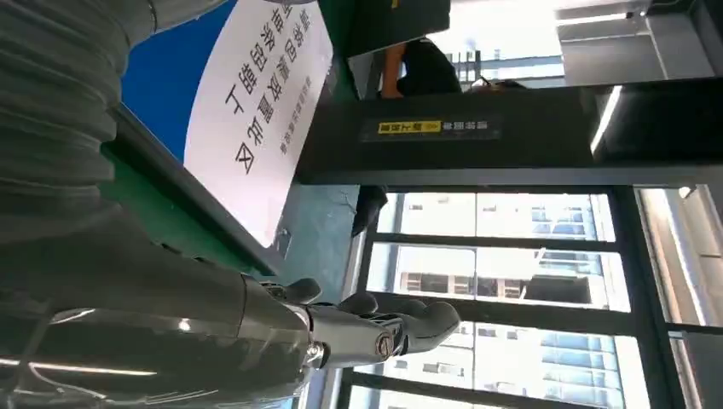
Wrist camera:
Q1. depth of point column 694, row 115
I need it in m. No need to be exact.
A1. roughly 0.40 m

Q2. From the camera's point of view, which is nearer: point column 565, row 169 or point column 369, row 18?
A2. point column 565, row 169

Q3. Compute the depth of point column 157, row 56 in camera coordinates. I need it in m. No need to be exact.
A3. roughly 0.26 m

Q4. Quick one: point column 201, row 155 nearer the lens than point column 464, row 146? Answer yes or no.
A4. yes

